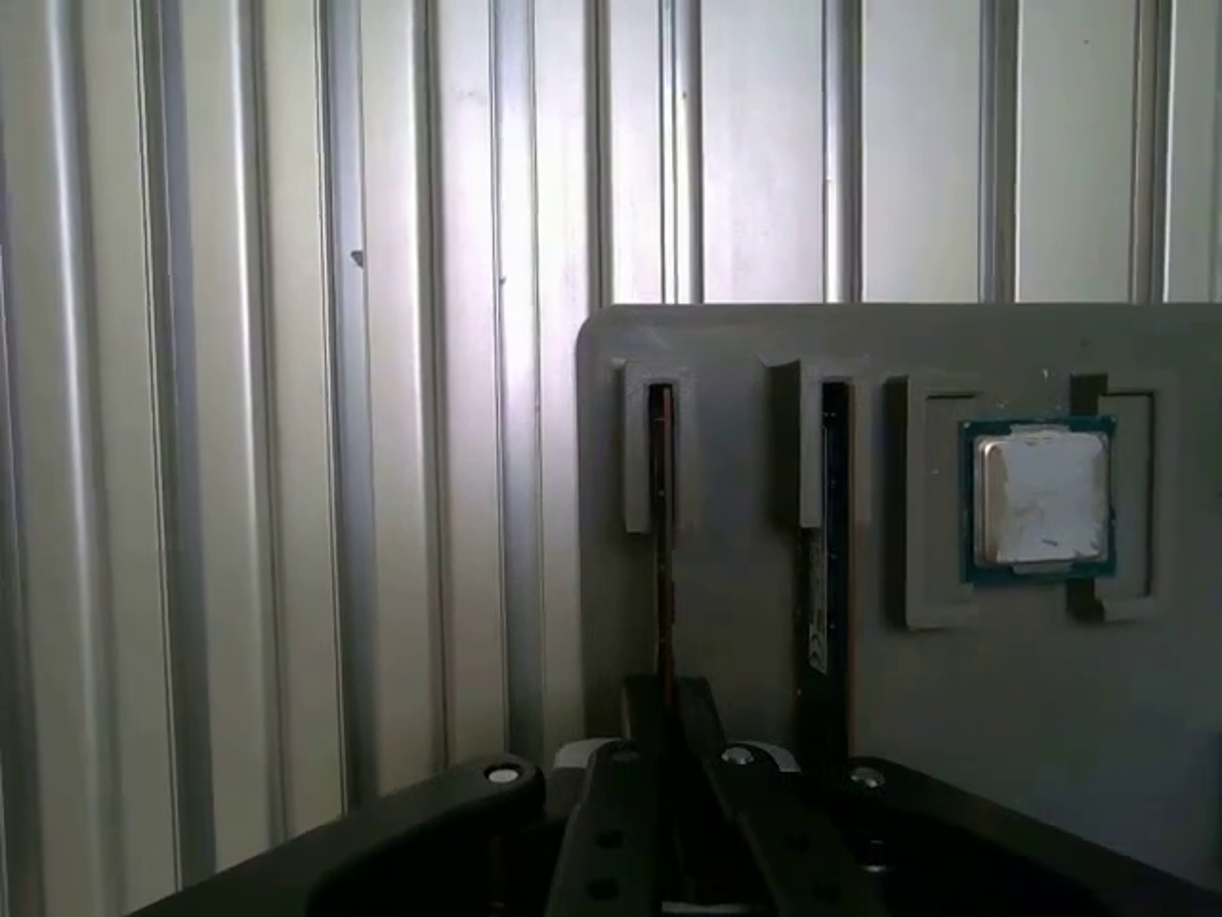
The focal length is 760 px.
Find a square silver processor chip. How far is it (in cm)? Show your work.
Pixel: (1041, 482)
Opposite edges: (1042, 426), (1042, 566)
Apparent size = 566 − 426 = 140 px
True size ≈ 3.2 cm
Distance = focal length × true size / apparent size = 760 × 3.2 / 140 = 17.4 cm
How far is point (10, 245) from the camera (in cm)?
17.0
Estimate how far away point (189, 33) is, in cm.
17.0
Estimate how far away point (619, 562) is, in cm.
17.6
